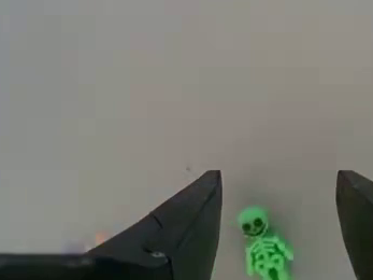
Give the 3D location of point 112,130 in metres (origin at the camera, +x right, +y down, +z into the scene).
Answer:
(-0.032, -0.004, 0.158)

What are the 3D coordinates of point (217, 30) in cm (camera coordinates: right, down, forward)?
(1.4, -4.7, 14.8)

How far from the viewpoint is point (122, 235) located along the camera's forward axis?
0.227 ft

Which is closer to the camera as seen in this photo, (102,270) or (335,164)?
(102,270)

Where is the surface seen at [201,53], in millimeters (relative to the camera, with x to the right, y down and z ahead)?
(7, -37, 150)

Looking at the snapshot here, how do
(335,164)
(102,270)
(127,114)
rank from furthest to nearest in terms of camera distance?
(127,114) > (335,164) > (102,270)

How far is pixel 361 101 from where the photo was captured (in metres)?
0.134

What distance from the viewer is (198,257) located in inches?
3.06

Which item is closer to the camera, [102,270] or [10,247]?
[102,270]

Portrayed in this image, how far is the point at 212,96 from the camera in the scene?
0.487 feet

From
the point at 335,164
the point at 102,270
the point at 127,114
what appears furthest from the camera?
the point at 127,114

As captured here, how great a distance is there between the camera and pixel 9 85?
170mm

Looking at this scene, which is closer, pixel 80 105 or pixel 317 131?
pixel 317 131

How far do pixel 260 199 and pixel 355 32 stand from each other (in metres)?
0.080

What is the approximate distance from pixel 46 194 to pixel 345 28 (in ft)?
0.486

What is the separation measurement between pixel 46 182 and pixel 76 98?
0.040m

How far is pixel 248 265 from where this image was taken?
0.452 ft

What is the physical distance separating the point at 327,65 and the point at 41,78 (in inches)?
4.98

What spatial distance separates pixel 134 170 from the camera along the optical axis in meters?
0.156

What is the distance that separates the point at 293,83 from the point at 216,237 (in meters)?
0.076

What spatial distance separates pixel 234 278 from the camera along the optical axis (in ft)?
0.479

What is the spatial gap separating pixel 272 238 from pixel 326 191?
0.096ft

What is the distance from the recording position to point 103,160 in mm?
159
